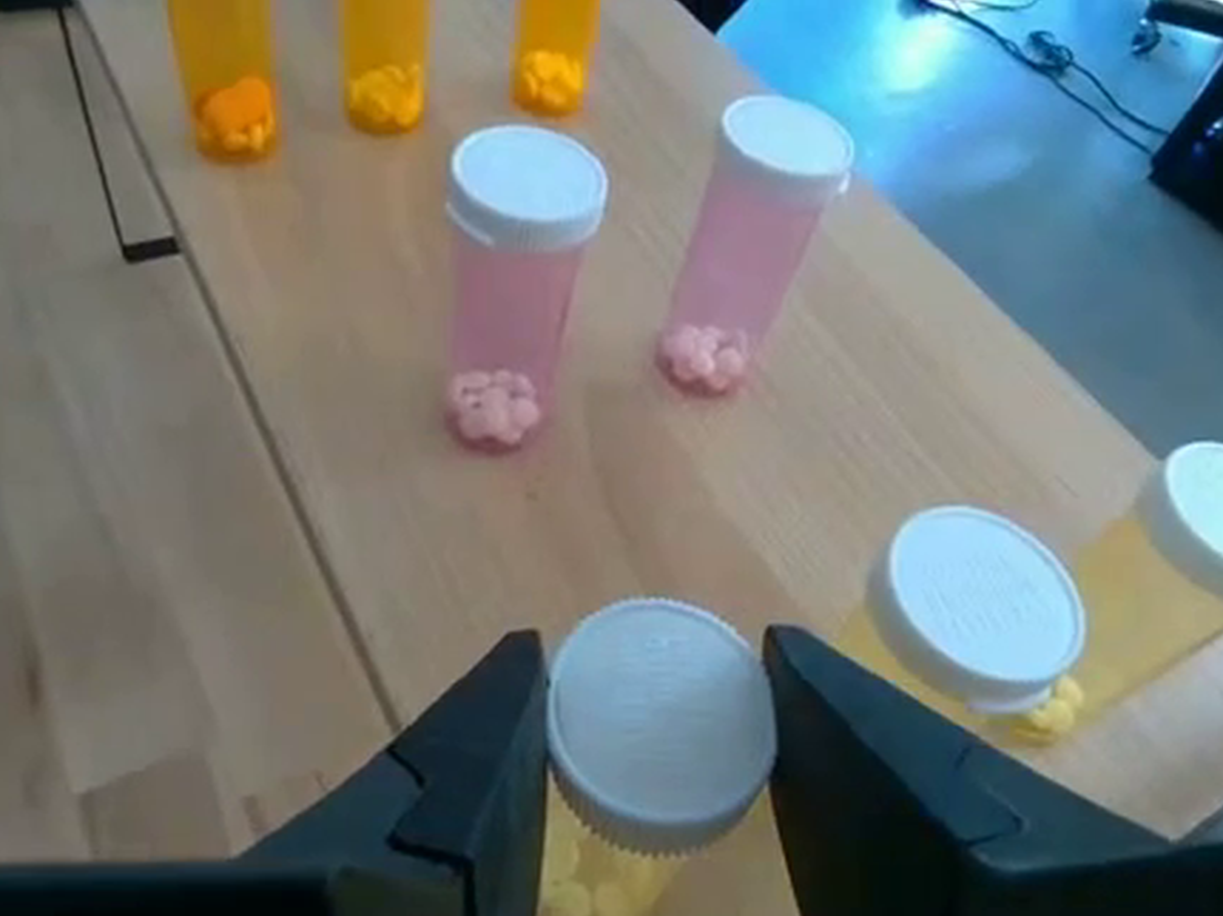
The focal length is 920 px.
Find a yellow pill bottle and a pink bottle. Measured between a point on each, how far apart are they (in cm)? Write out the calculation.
Yellow pill bottle: pixel (968, 624), depth ≈ 11.3 cm
Pink bottle: pixel (786, 143), depth ≈ 17.1 cm
Offset across the image ≈ 8.3 cm
Depth offset = 17.1 - 11.3 = 5.8 cm
Distance = sqrt(offset across the image^2 + depth offset^2) = sqrt(8.3^2 + 5.8^2) = 10.1 cm
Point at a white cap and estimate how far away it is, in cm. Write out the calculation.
Pixel: (658, 689)
Opposite edges: (661, 601), (661, 851)
Size in the image = 851 - 601 = 250 px
Physical size ≈ 2.6 cm
Distance = focal length * physical size / size in the image = 920 * 2.6 / 250 = 9.6 cm
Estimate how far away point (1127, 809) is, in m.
0.17
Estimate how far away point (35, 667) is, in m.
0.30
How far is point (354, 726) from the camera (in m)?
0.31
